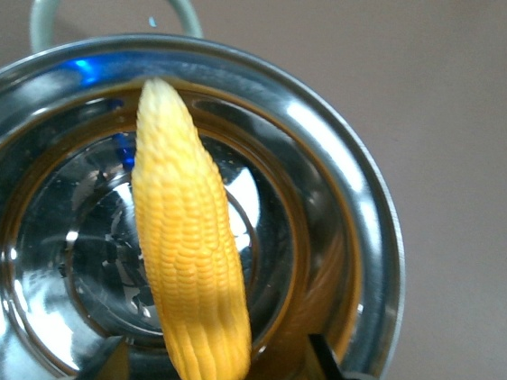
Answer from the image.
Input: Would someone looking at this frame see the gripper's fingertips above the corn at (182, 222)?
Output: no
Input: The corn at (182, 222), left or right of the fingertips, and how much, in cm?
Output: 1.4 cm to the left
